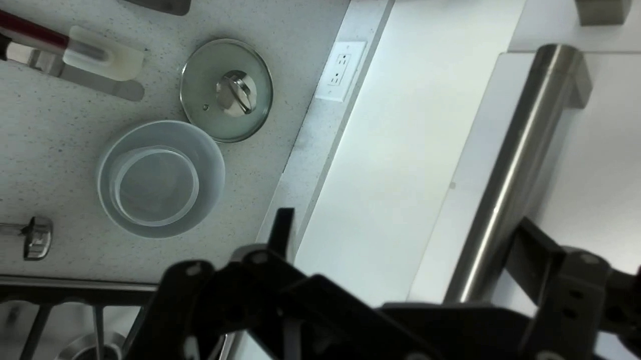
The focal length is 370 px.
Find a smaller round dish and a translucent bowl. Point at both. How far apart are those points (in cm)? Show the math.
Smaller round dish: at (158, 184), depth ≈ 55.1 cm
Translucent bowl: at (210, 180), depth ≈ 59.2 cm
Difference across the image ≈ 6.5 cm
Depth difference = 59.2 − 55.1 = 4.1 cm
Total distance = √(difference across the image² + depth difference²) = √(6.5² + 4.1²) = 7.7 cm
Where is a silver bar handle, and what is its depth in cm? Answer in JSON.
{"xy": [506, 184], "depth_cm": 13.9}
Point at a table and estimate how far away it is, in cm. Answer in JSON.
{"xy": [60, 165], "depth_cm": 49.6}
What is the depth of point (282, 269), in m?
0.109
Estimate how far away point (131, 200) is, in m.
0.515
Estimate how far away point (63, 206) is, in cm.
51.0
